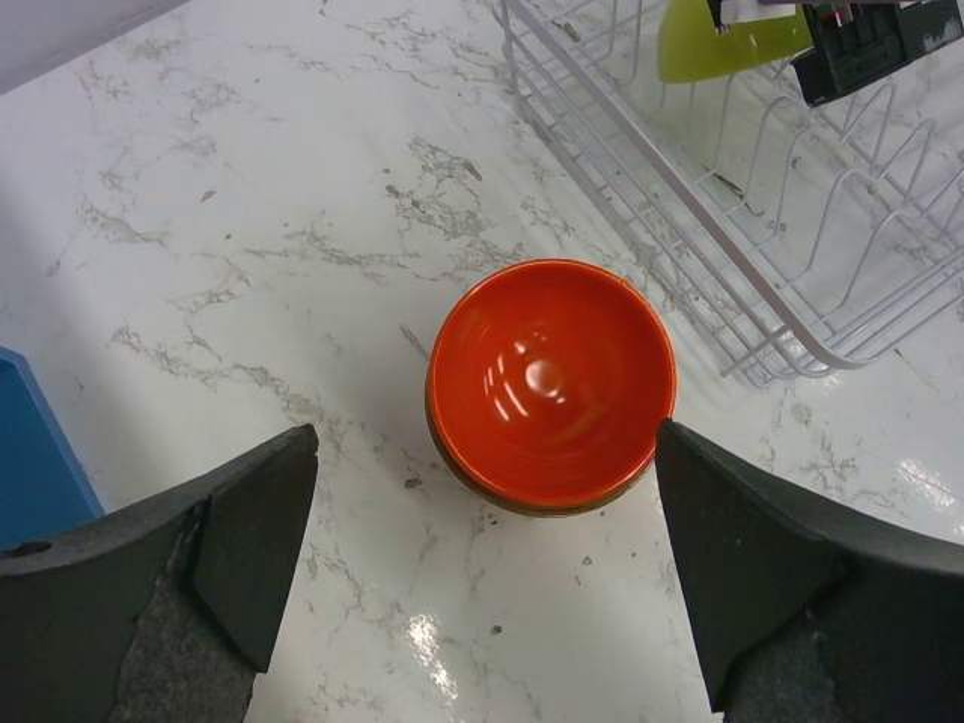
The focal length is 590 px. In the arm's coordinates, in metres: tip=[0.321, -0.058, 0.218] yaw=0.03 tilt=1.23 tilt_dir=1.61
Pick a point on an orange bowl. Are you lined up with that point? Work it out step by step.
Orange bowl: at (549, 381)
Where the gripper would land, going straight down: (495, 500)
Gap right in the image ≈ 0.027 m
Gap up in the image ≈ 0.058 m
Image right, in the arm's axes = (cos(yaw), sin(yaw)) = (cos(0.03), sin(0.03)) = (1.000, 0.030)
Image up, in the arm's axes = (-sin(yaw), cos(yaw)) = (-0.030, 1.000)
Move = gap right × image right + gap up × image up = 0.027 × (1.000, 0.030) + 0.058 × (-0.030, 1.000) = (0.025, 0.059) m
Target = tip + move = (0.321, -0.058) + (0.025, 0.059) = (0.346, 0.001) m
Distance to move = √(0.025² + 0.059²) = 0.064 m
Lined up (within 0.02 m)? 0.064 ≥ 0.02, so no
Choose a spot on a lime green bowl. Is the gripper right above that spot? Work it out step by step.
Lime green bowl: at (723, 38)
Where the gripper would land, going straight down: (495, 500)
Gap right in the image ≈ 0.132 m
Gap up in the image ≈ 0.252 m
Image right, in the arm's axes = (cos(yaw), sin(yaw)) = (cos(0.03), sin(0.03)) = (1.000, 0.030)
Image up, in the arm's axes = (-sin(yaw), cos(yaw)) = (-0.030, 1.000)
Move = gap right × image right + gap up × image up = 0.132 × (1.000, 0.030) + 0.252 × (-0.030, 1.000) = (0.124, 0.256) m
Target = tip + move = (0.321, -0.058) + (0.124, 0.256) = (0.445, 0.198) m
Distance to move = √(0.124² + 0.256²) = 0.284 m
Lined up (within 0.02 m)? 0.284 ≥ 0.02, so no
